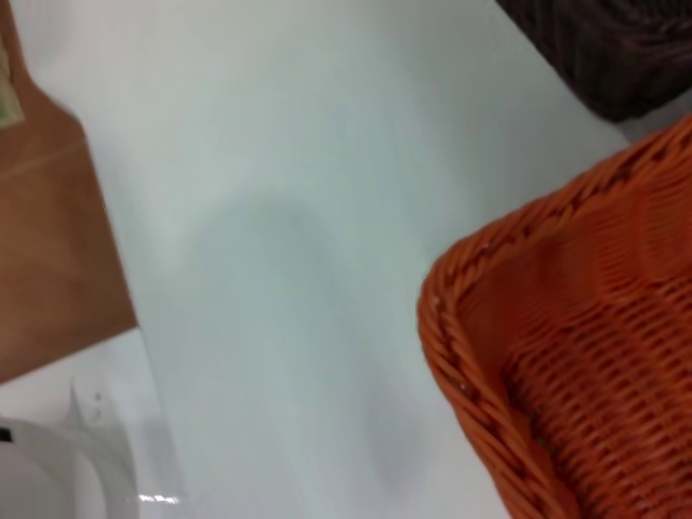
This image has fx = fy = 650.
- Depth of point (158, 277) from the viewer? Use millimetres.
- I'd estimate 382 millimetres.
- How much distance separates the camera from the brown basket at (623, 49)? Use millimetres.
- Depth: 288 millimetres.
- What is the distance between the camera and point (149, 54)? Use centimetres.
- I'd estimate 43.1 centimetres.
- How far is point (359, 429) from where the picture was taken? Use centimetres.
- The camera is 33.7 centimetres from point (359, 429).
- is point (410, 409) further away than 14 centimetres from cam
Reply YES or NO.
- YES
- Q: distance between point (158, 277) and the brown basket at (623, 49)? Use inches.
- roughly 10.6 inches
